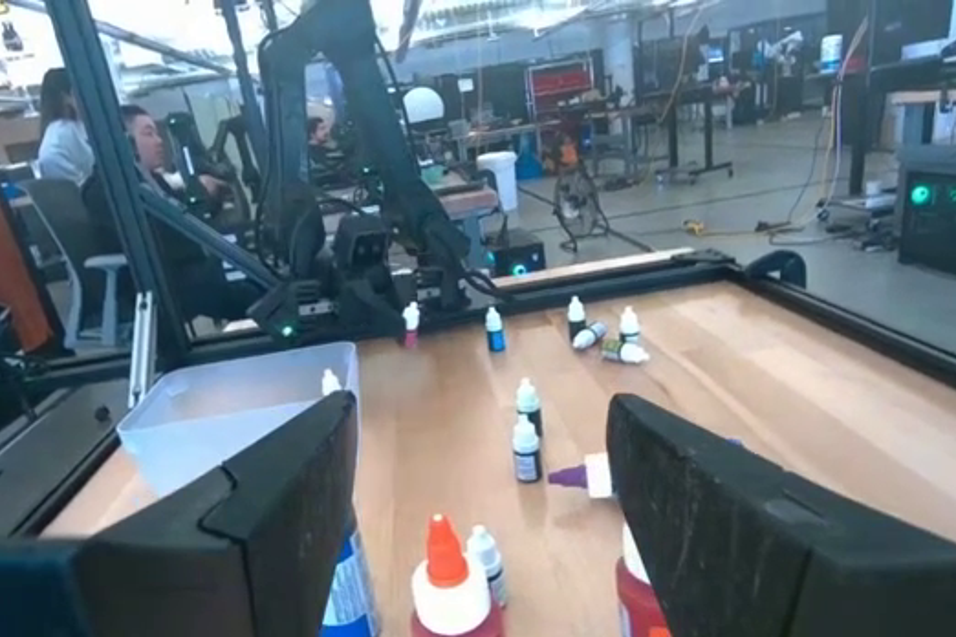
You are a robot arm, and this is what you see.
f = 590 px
Prompt: Is pulling the tiny white bottle at (x=528, y=447) to the right in the photo a way to move it away from the blue bottle at (x=348, y=632)? Answer in JSON.
Response: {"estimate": "yes"}

Prompt: As the camera sees it, on which side, right or left, is the tiny white bottle at (x=528, y=447) free to be touched without a sideways swipe also catching the blue bottle at (x=348, y=632)? Answer in JSON.
Response: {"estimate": "right"}

